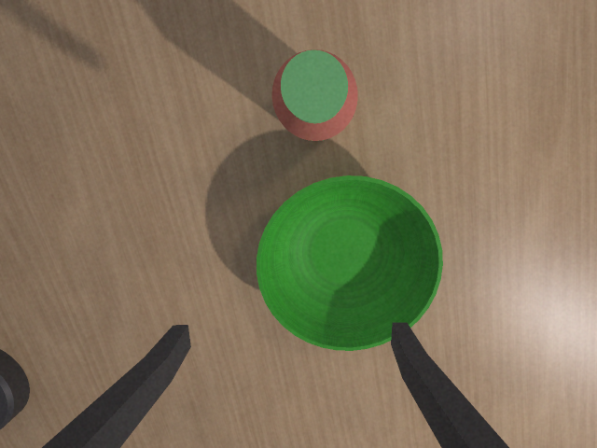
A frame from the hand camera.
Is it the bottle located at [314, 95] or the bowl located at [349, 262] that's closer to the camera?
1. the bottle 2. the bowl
1

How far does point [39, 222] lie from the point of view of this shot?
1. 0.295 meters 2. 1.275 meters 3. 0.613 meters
1

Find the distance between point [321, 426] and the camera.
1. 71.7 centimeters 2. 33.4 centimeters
2

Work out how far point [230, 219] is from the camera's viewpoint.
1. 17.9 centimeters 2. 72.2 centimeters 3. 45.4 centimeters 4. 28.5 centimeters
4

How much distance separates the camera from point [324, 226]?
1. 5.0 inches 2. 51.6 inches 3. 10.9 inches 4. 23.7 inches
3

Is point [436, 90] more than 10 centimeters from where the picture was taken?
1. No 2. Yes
2

